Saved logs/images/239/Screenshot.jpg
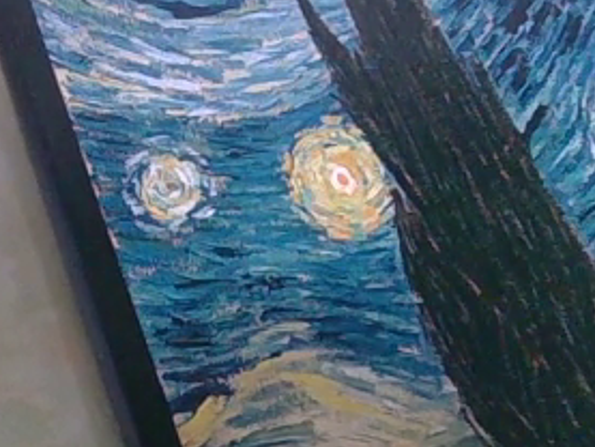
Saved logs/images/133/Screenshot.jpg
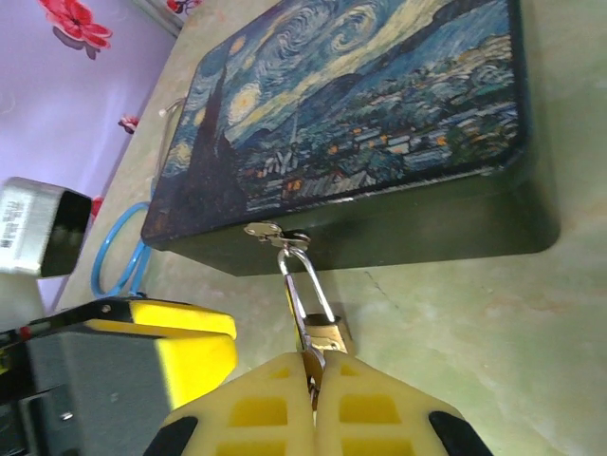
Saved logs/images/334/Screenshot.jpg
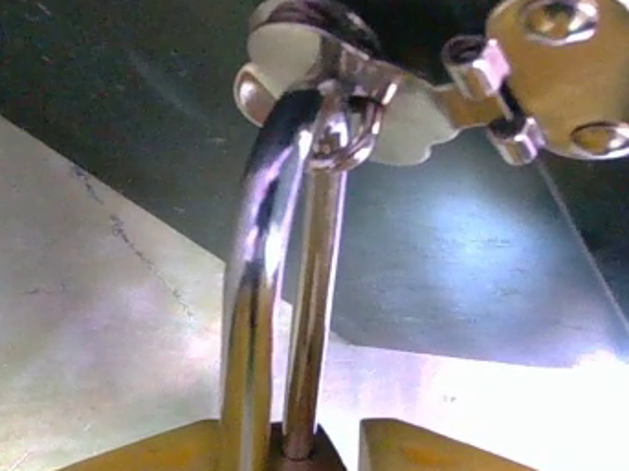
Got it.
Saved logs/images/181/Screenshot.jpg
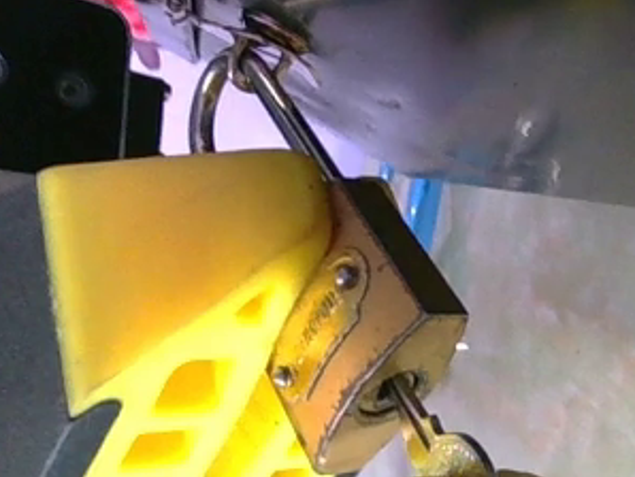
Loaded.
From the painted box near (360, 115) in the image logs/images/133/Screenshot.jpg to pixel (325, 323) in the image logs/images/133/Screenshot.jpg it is 113 millimeters.
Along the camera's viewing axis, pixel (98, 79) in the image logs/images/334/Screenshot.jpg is 82 millimeters out.
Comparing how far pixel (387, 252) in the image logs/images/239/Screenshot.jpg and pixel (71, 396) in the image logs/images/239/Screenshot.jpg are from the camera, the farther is pixel (71, 396) in the image logs/images/239/Screenshot.jpg.
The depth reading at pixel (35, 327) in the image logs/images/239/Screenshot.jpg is 170 millimeters.
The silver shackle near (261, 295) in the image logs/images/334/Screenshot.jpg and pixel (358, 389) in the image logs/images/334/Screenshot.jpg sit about 132 millimeters from each other.
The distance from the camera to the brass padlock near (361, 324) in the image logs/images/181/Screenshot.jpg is 101 millimeters.
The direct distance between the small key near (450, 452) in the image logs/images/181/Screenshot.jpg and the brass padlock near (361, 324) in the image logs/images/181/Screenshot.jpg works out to 18 millimeters.
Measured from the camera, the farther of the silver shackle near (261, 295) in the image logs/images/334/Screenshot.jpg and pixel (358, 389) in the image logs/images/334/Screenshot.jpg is pixel (358, 389) in the image logs/images/334/Screenshot.jpg.
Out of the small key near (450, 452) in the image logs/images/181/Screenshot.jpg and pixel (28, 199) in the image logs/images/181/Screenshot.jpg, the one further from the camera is pixel (28, 199) in the image logs/images/181/Screenshot.jpg.
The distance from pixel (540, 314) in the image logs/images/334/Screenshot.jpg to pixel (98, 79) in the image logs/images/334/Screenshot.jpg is 89 millimeters.
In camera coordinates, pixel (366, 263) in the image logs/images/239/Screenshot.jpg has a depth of 107 millimeters.
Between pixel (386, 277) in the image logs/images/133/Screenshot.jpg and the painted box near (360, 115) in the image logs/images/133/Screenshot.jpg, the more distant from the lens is pixel (386, 277) in the image logs/images/133/Screenshot.jpg.
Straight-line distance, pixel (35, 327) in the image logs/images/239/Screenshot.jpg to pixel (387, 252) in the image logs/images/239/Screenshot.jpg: 92 millimeters.
